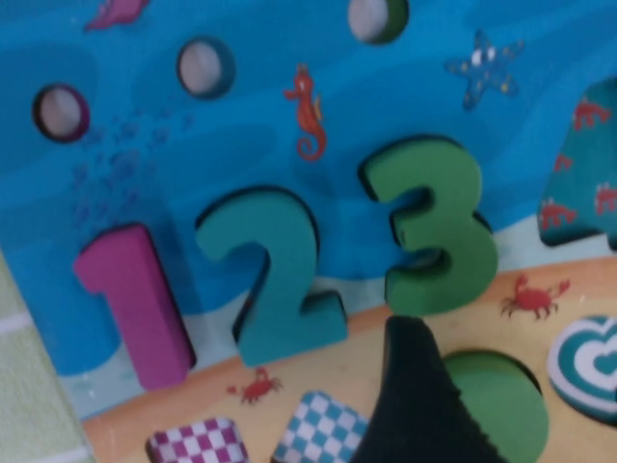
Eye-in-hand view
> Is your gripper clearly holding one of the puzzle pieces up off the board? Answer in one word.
No
> How far from the camera would you say the green disc at [501, 405] is in centimeters?
14.8
> Give me the depth of the board at [241, 124]. Report lengths in centimeters.
13.9
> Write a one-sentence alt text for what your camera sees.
A colorful sea-themed puzzle board with chunky number pieces 1, 2 and 3, seen from above with a dark finger-like shape in front.
> What's the straight distance from the green disc at [501, 405] over to the board at [241, 124] in centimeters?
9.5
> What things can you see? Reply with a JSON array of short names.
["sea-themed puzzle board", "magenta number 1", "teal number 2", "green number 3", "green round piece", "purple and white checkered piece", "blue and white checkered piece", "teal and white piece with a heart", "seahorse picture", "starfish picture", "crab pictures", "dark gripper finger"]
